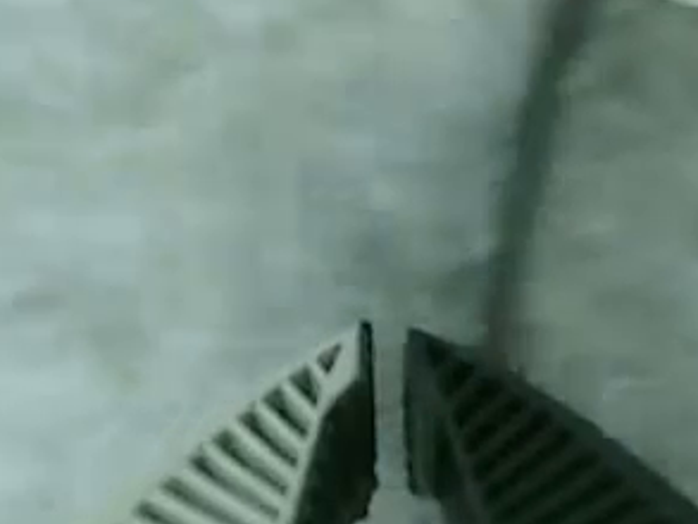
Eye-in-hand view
pixel column 432, row 27 camera range (inches) = 5
pixel column 489, row 105 z distance from camera (inches) = 5
viewer distance to pixel column 646, row 401 (inches) = 5
depth reading for pixel column 246, row 86 (inches) = 5
camera-to-pixel column 115, row 175 distance (inches) = 5
pixel column 225, row 82 camera depth (inches) = 5
